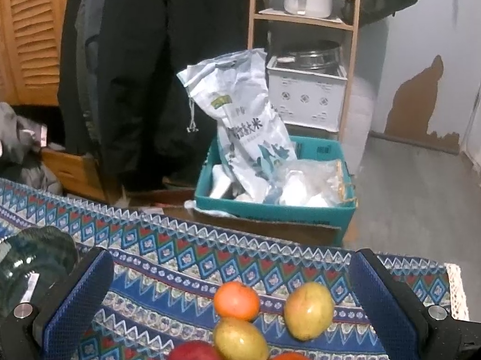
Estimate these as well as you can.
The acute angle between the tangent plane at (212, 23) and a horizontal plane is 70 deg.
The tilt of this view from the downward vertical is 49 deg.
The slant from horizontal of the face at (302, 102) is 88 deg.
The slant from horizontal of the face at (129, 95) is 81 deg.
